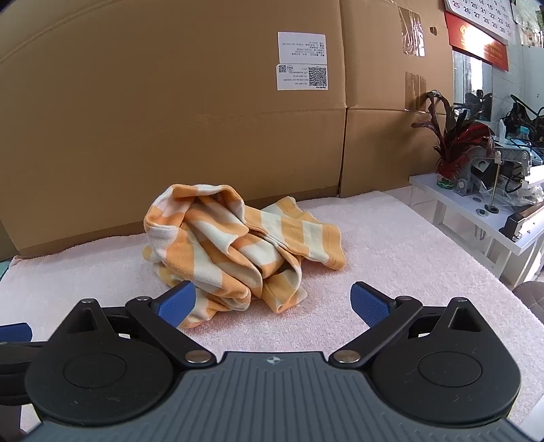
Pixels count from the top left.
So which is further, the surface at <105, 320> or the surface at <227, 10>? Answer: surface at <227, 10>
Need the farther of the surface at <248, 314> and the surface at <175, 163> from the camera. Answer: surface at <175, 163>
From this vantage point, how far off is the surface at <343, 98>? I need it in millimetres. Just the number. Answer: 352
